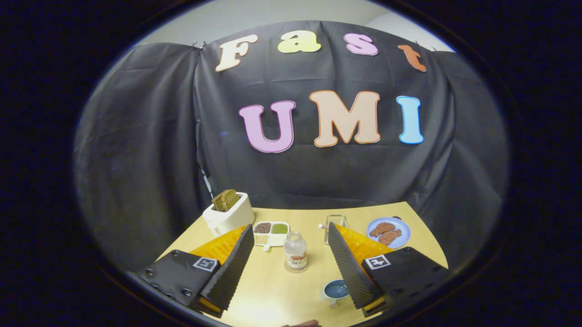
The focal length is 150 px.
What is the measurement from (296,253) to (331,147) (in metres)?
0.580

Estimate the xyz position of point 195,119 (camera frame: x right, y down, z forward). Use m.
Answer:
(-0.627, -0.357, 0.734)

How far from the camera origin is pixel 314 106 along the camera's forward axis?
65.4 cm

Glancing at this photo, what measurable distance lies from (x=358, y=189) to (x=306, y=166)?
337 mm

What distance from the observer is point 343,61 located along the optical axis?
0.537 m

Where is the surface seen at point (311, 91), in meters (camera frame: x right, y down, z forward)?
(0.079, -0.430, 0.627)

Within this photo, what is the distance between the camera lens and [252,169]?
822mm

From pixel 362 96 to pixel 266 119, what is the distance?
505 mm

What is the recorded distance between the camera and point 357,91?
0.597 meters

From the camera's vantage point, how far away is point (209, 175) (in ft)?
2.808

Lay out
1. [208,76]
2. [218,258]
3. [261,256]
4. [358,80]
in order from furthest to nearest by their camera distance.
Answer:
[208,76], [358,80], [261,256], [218,258]

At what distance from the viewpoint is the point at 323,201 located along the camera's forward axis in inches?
33.47

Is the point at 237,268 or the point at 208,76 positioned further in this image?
the point at 208,76

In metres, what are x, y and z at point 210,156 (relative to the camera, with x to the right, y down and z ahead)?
(-0.525, -0.090, 0.815)

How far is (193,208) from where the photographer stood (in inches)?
30.45

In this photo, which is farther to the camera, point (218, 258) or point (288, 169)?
point (288, 169)

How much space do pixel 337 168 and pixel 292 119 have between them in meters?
0.369

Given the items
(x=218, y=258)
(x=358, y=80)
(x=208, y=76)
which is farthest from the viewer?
(x=208, y=76)

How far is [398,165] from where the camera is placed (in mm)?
710

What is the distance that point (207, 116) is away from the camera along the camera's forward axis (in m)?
0.731

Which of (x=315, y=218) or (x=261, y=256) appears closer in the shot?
(x=261, y=256)

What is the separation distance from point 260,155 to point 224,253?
736 millimetres

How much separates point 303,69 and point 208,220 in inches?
34.43
